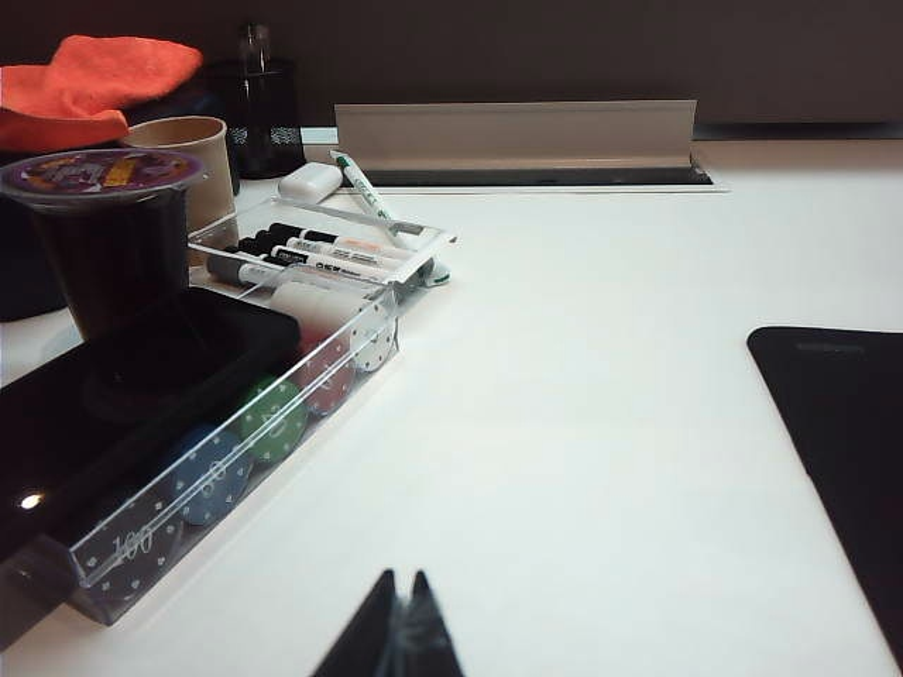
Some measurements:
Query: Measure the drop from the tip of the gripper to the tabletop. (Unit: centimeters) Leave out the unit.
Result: 13.4
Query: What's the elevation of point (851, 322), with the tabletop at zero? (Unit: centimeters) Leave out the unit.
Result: 0.0
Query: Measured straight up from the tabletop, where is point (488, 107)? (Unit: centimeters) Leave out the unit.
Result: 5.2
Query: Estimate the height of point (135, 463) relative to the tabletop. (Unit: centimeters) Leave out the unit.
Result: 4.7
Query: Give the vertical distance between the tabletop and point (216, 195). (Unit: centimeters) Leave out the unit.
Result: 5.2
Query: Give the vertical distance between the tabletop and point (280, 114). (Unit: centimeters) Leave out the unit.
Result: 5.8
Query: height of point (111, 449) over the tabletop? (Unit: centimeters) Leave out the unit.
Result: 5.6
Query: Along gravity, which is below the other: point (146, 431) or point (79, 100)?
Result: point (146, 431)
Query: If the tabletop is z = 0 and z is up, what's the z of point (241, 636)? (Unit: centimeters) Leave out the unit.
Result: 0.0
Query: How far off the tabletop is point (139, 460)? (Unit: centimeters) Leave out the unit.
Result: 4.8
